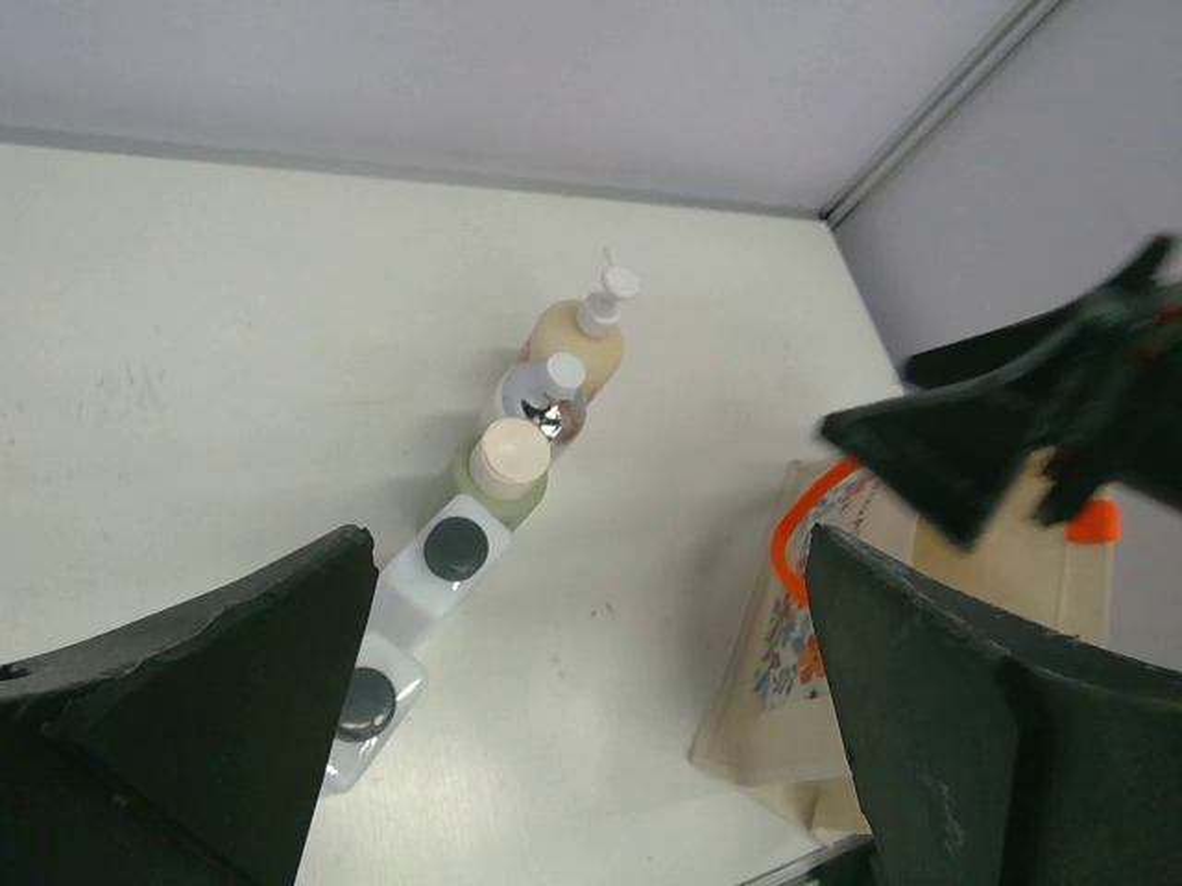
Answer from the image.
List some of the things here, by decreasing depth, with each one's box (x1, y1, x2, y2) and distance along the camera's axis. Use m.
beige bag with orange handle: [691, 460, 1117, 840]; 0.604 m
beige pump bottle: [521, 262, 639, 402]; 0.569 m
clear pump bottle: [484, 353, 587, 460]; 0.517 m
bottle with beige cap: [427, 417, 550, 530]; 0.466 m
clear bottle with black cap: [369, 495, 510, 650]; 0.408 m
clear bottle with black cap: [323, 631, 427, 794]; 0.365 m

